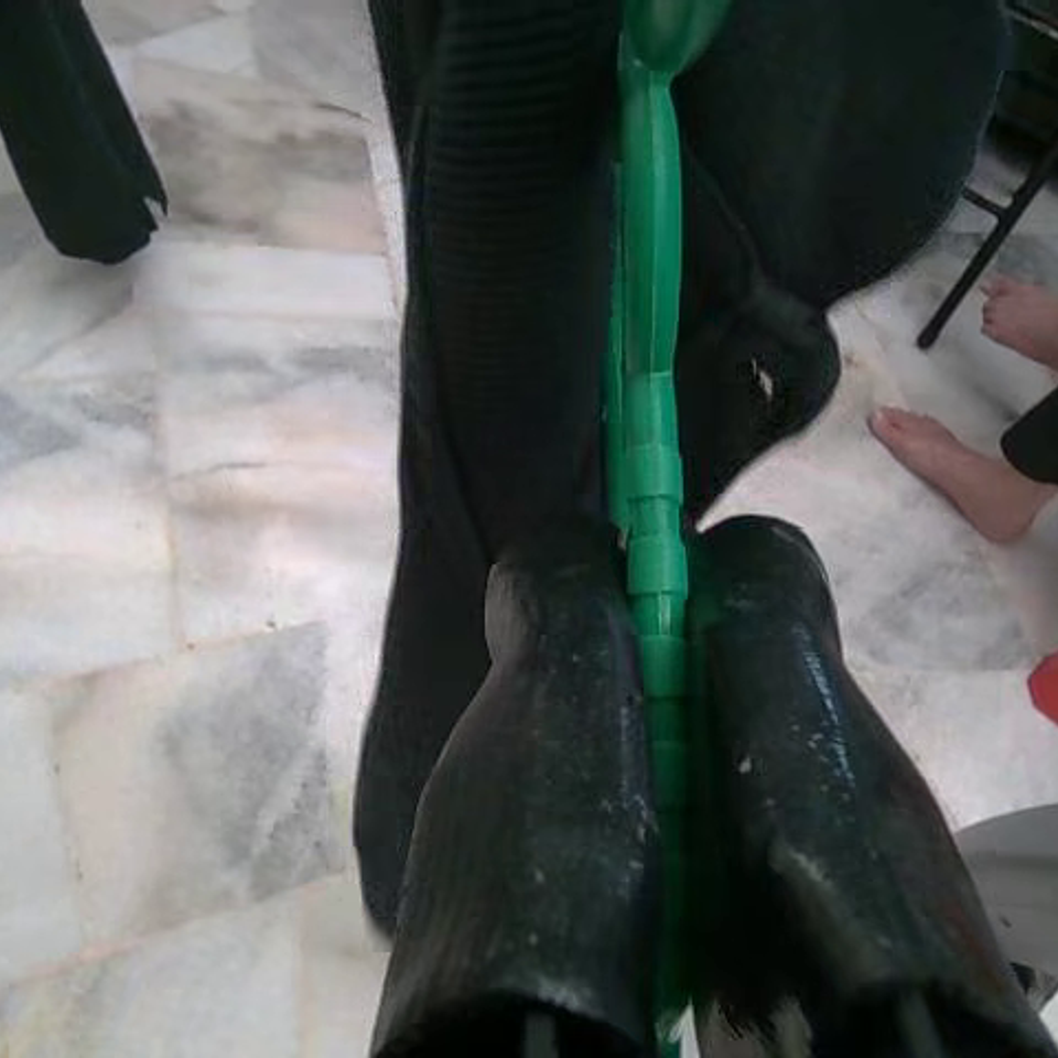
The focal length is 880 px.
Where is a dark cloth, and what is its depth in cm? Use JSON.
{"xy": [80, 159], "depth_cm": 85.3}
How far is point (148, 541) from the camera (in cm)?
88.2
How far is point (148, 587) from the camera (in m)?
0.860
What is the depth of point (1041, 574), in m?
1.044
